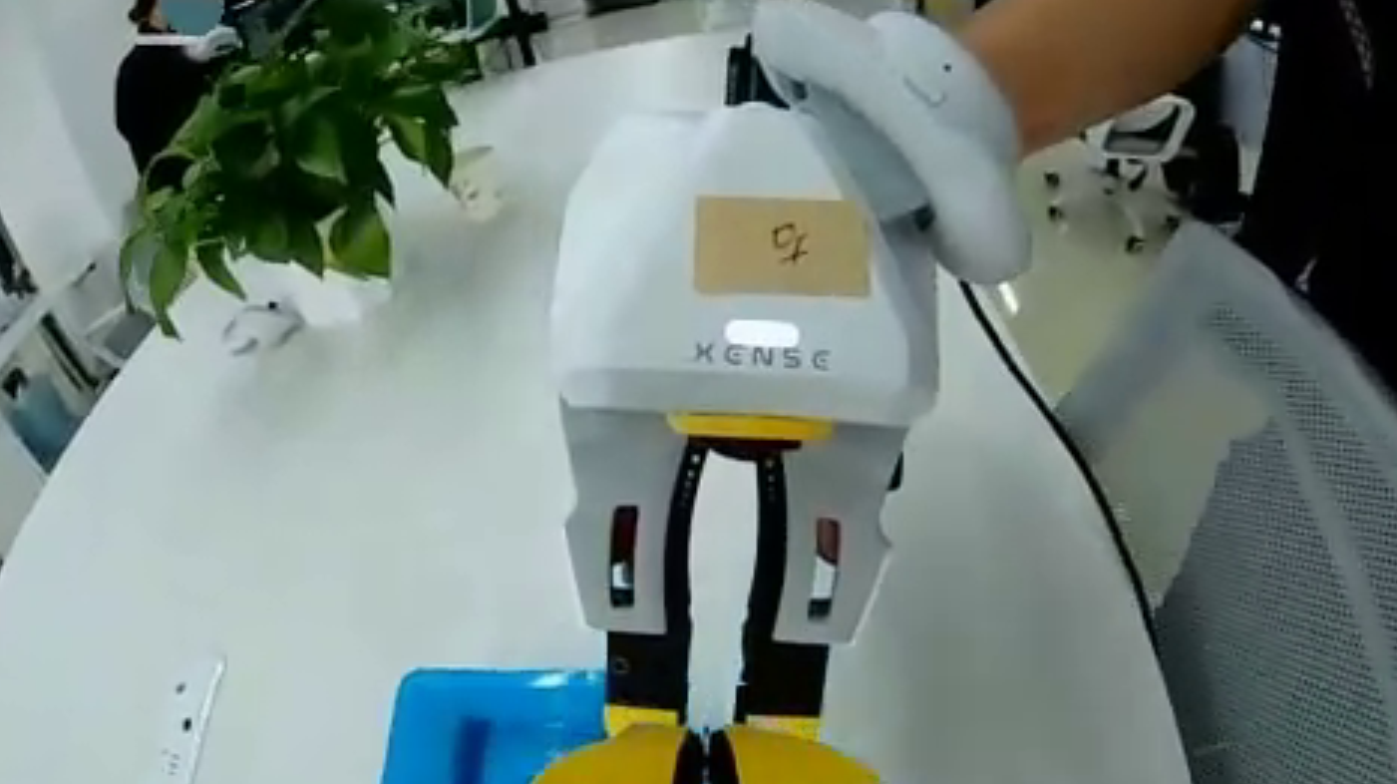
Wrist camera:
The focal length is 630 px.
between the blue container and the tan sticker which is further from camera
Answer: blue container
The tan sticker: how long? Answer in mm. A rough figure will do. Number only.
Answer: 26
